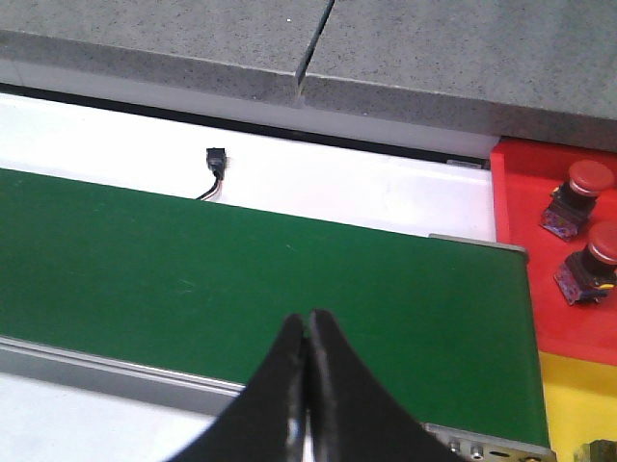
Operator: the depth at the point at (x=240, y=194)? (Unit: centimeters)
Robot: About 50.4 centimeters
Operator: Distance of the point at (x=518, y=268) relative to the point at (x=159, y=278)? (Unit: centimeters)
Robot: About 27.2 centimeters
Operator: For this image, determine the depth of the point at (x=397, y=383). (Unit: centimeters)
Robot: About 30.6 centimeters
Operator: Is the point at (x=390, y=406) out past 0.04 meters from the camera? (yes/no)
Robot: Yes
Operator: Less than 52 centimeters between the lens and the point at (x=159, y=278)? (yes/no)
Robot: Yes
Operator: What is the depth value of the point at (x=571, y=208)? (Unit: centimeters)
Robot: About 44.4 centimeters
